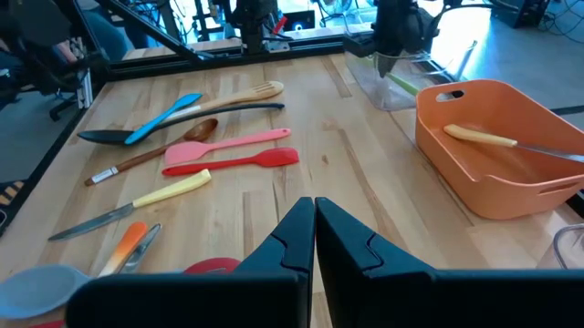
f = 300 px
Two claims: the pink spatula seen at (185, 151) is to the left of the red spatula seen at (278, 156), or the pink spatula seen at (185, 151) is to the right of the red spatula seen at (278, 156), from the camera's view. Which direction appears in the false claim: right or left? Right.
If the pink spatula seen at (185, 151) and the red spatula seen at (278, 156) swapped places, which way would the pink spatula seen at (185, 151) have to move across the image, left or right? Right.
